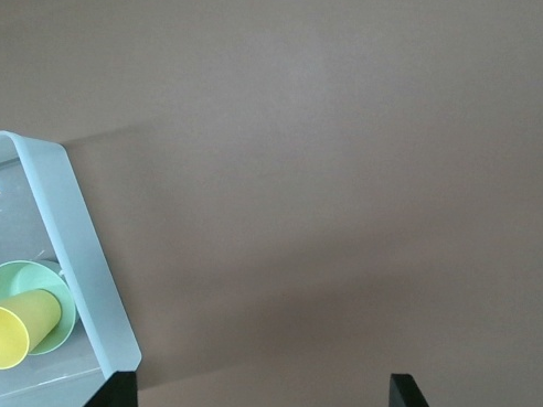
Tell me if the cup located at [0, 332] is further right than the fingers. no
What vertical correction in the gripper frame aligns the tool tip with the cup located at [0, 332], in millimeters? 93 down
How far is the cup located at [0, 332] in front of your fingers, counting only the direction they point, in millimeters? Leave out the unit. 304
